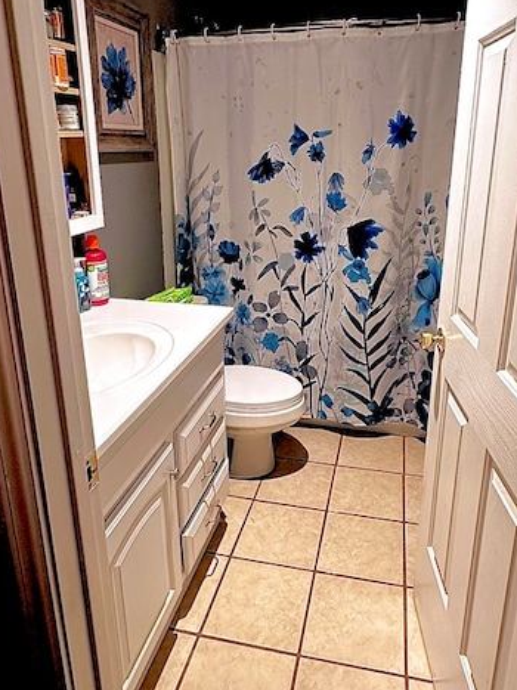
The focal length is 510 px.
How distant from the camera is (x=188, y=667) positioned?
155 cm

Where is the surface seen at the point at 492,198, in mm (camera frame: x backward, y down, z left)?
(-981, -303, -480)

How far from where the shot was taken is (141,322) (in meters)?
1.62

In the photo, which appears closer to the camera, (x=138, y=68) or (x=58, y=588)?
(x=58, y=588)

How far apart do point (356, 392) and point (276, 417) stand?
0.61 meters

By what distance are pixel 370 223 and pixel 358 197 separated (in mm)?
131

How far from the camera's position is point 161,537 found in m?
1.42

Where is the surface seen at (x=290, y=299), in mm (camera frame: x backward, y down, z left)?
(-2449, -241, -162)

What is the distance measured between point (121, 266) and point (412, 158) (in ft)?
4.31

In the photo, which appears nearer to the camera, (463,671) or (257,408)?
(463,671)

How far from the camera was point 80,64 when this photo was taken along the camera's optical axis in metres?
1.52

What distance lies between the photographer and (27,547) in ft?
2.46

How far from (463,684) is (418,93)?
78.9 inches

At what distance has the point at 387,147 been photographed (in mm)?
2107

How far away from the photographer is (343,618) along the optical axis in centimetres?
166

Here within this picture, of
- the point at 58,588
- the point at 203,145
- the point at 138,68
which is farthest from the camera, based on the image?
the point at 203,145

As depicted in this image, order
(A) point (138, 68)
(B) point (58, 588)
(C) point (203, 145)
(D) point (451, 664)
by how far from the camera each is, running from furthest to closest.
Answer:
1. (C) point (203, 145)
2. (A) point (138, 68)
3. (D) point (451, 664)
4. (B) point (58, 588)

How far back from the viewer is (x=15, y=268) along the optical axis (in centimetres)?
61

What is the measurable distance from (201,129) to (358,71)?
2.47 feet

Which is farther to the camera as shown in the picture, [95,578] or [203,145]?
[203,145]

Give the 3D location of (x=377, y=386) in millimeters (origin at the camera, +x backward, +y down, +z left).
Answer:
(-2469, 178, -582)

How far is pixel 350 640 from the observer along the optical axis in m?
1.59

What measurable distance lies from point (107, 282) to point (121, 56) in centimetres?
87
